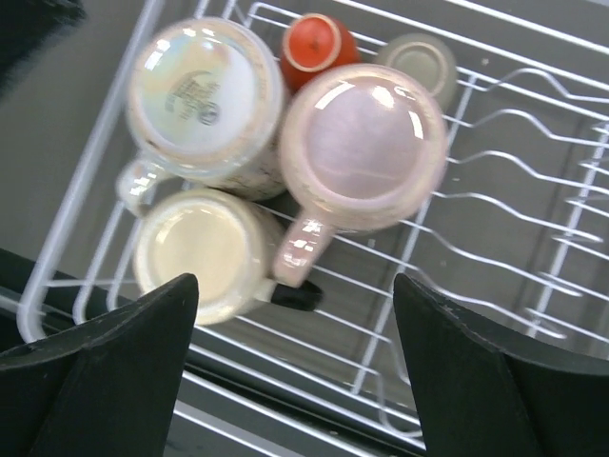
<question>After a 9 centimetres push forward along its pointing axis, is the end effector still shy of the red-orange cup near column 318, row 43?</question>
<answer>yep</answer>
<question>The cream mug near column 364, row 143, left or right of the fingertips, and how much, in cm? Reply in plain English.</question>
<answer>To be in line with the cream mug near column 364, row 143, the fingertips should slide 3.4 centimetres right.</answer>
<question>After a 5 centimetres push forward along its pointing axis, is the end effector still shy of the cream mug near column 364, row 143?</question>
<answer>yep</answer>
<question>How far are the fingers' ends from the handle near column 309, row 235, in cm? Reply in plain English.</question>
<answer>The handle near column 309, row 235 is located 6.1 centimetres from the end effector's fingertips.</answer>
<question>Would the tool's pointing direction hit within 4 centimetres of the red-orange cup near column 318, row 43?</question>
<answer>yep</answer>
<question>Is the rack near column 515, row 104 right of the gripper or left of it? Reply in plain English.</question>
<answer>With respect to the fingers, the rack near column 515, row 104 is located on the right.</answer>
